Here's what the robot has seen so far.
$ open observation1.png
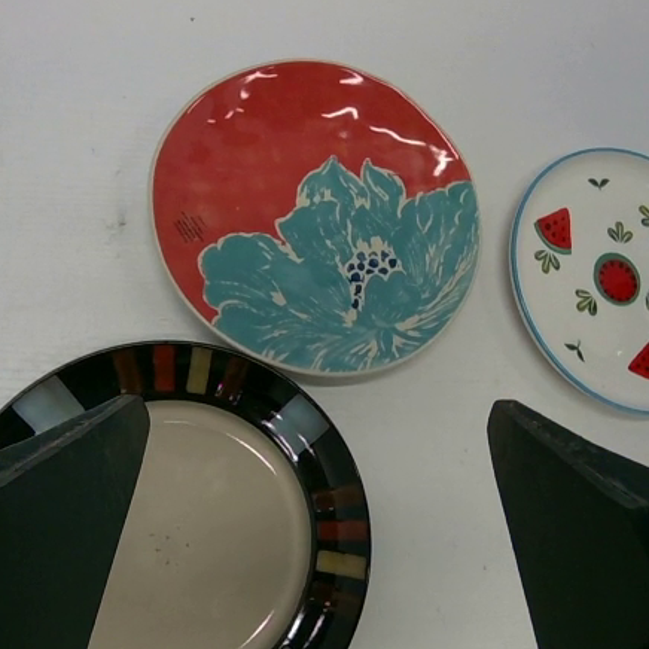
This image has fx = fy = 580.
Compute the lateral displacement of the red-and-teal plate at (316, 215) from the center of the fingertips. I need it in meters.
left by 0.011 m
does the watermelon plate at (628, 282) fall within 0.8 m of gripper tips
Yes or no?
yes
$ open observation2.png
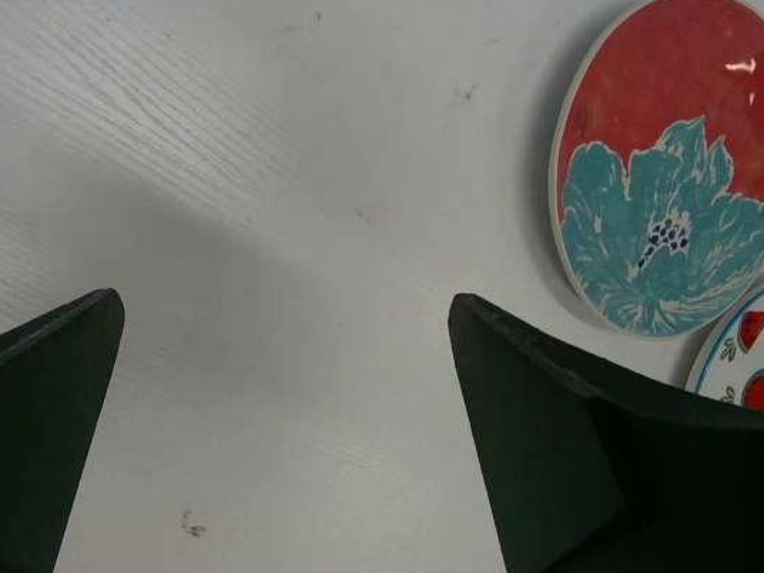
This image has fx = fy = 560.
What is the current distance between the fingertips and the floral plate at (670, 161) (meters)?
0.323 m
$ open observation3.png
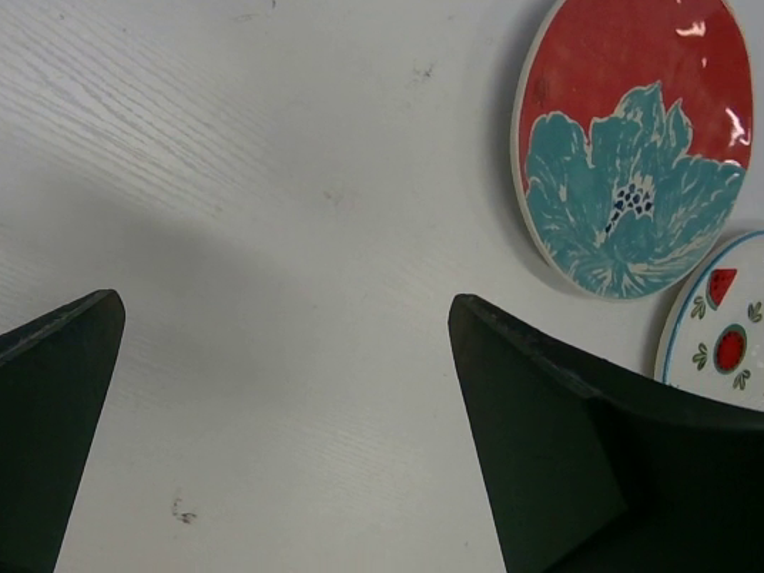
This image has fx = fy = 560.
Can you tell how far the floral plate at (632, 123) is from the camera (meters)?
0.364 m
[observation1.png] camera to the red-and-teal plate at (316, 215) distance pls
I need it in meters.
0.382 m
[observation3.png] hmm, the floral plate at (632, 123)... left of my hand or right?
right
